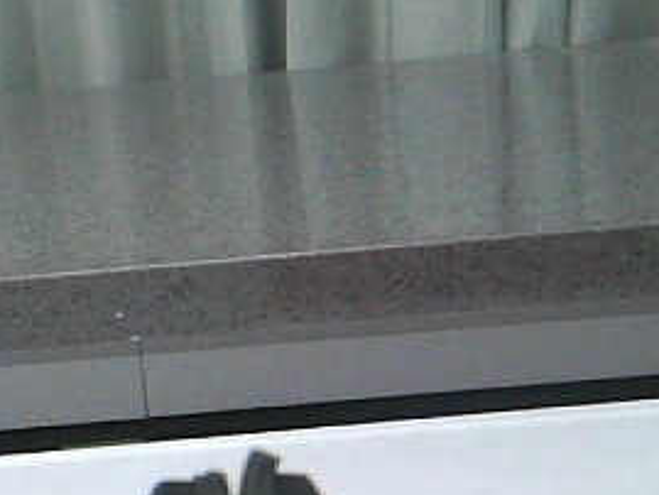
**Question:** Report the depth value at the spot at <618, 295>. Roughly is fine.
**Answer:** About 63 cm

**Question:** Is the spot at <260, 469> more than 8 cm from where the picture was taken? Reply YES or NO.
**Answer:** YES

**Question:** Would you say the spot at <143, 67> is behind the spot at <236, 290>, depth-wise, from the camera's view? Reply YES or NO.
**Answer:** YES

